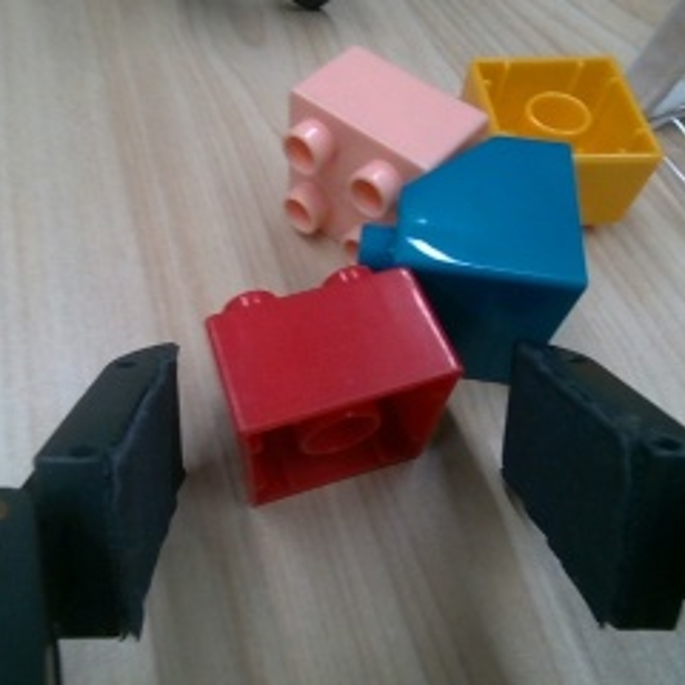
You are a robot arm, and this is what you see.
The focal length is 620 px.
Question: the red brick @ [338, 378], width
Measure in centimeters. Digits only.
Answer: 3.2

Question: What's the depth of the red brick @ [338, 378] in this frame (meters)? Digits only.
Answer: 0.083

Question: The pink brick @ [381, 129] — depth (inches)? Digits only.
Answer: 4.2

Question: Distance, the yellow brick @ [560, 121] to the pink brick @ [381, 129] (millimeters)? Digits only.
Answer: 47

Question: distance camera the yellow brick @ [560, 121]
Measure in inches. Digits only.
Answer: 5.1

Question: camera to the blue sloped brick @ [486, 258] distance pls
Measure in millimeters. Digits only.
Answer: 94

